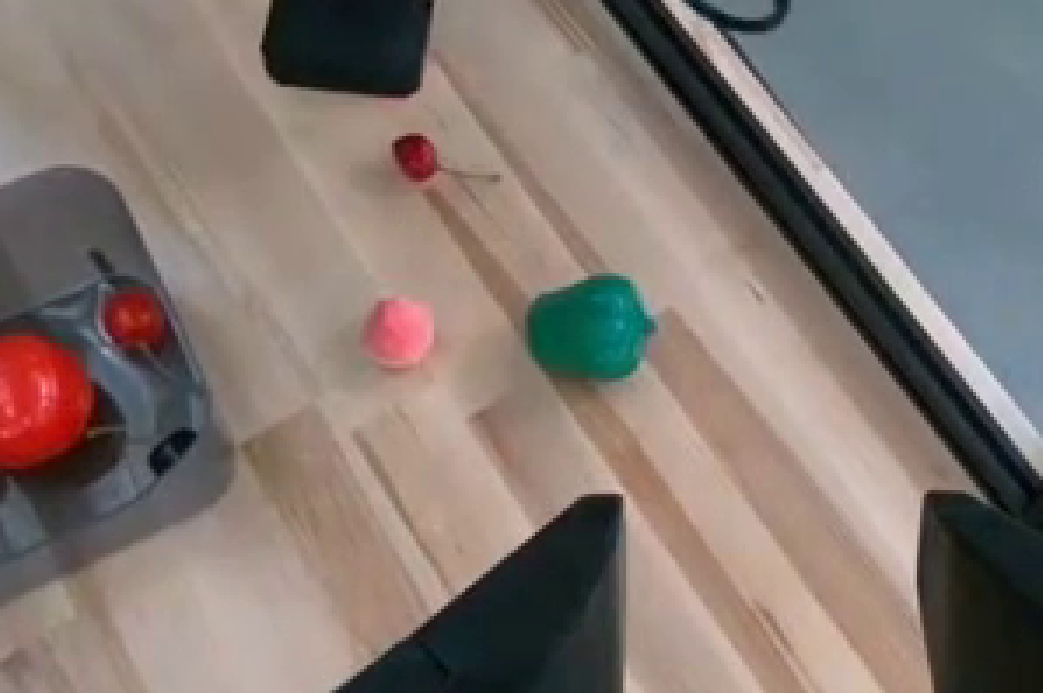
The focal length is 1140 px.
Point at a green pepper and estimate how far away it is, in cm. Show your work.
Location: (593, 327)
Opposite edges: (532, 354), (644, 314)
Size in pixels = sqrt((644 - 532)^2 + (354 - 314)^2) = 119 px
Real size ≈ 5.6 cm
Depth = focal length * real size / size in pixels = 1140 * 5.6 / 119 = 53.6 cm
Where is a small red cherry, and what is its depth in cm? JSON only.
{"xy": [134, 313], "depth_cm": 50.1}
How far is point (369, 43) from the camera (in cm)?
44.5
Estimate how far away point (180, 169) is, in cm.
55.5
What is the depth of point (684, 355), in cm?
55.0
